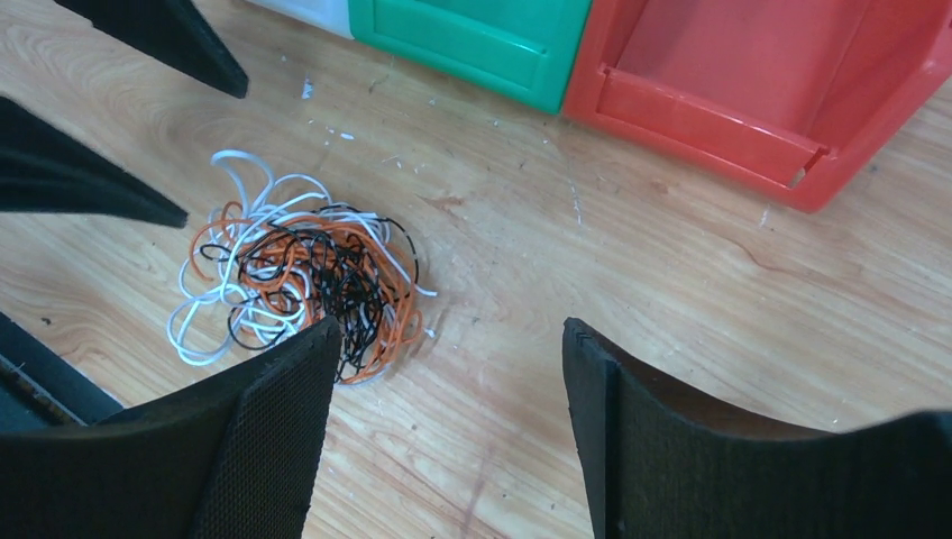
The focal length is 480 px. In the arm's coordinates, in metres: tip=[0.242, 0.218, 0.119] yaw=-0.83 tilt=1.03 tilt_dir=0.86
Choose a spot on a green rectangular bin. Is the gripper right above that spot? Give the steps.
Green rectangular bin: pixel (501, 42)
Going straight down, the gripper lands at: (500, 333)
Offset right in the picture ≈ 0.008 m
Offset up in the picture ≈ 0.133 m
Picture right, in the arm's axes = (cos(yaw), sin(yaw)) = (cos(-0.83), sin(-0.83)) = (0.675, -0.738)
Picture up, in the arm's axes = (-sin(yaw), cos(yaw)) = (0.738, 0.675)
Move = offset right × picture right + offset up × picture up = 0.008 × (0.675, -0.738) + 0.133 × (0.738, 0.675) = (0.104, 0.084) m
Target = tip + move = (0.242, 0.218) + (0.104, 0.084) = (0.346, 0.302) m
Length of the move = √(0.104² + 0.084²) = 0.134 m
Lined up (within 0.02 m)? 0.134 ≥ 0.02, so no
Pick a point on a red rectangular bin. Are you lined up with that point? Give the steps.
Red rectangular bin: pixel (765, 87)
Going straight down, the gripper lands at: (500, 333)
Offset right in the picture ≈ 0.135 m
Offset up in the picture ≈ 0.121 m
Picture right, in the arm's axes = (cos(yaw), sin(yaw)) = (cos(-0.83), sin(-0.83)) = (0.675, -0.738)
Picture up, in the arm's axes = (-sin(yaw), cos(yaw)) = (0.738, 0.675)
Move = offset right × picture right + offset up × picture up = 0.135 × (0.675, -0.738) + 0.121 × (0.738, 0.675) = (0.180, -0.018) m
Target = tip + move = (0.242, 0.218) + (0.180, -0.018) = (0.422, 0.200) m
Length of the move = √(0.180² + (-0.018)²) = 0.181 m
Lined up (within 0.02 m)? 0.181 ≥ 0.02, so no
